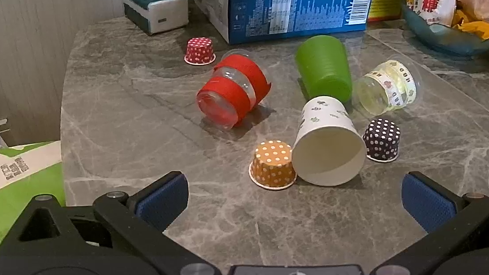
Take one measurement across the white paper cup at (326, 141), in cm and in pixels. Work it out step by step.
True size ≈ 6.6 cm
Edges: (297, 134), (365, 151)
Size in the image = √((365 − 297)² + (151 − 134)²) = 70 px
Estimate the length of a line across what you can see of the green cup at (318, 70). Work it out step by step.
True size ≈ 6.3 cm
Edges: (300, 74), (348, 65)
Size in the image = √((348 − 300)² + (74 − 65)²) = 49 px
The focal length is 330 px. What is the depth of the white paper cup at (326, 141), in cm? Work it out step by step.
Depth = focal length × true size / size in the image = 330 × 6.6 / 70 = 31.1 cm
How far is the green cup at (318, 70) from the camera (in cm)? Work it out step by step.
Depth = focal length × true size / size in the image = 330 × 6.3 / 49 = 42.4 cm
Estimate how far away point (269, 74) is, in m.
0.49
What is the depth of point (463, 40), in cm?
56.5
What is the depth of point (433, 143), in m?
0.39
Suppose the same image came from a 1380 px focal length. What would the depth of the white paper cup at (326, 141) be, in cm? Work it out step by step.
Depth = focal length × true size / size in the image = 1380 × 6.6 / 70 = 130.1 cm
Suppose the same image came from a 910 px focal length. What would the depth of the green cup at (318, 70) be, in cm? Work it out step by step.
Depth = focal length × true size / size in the image = 910 × 6.3 / 49 = 117.0 cm
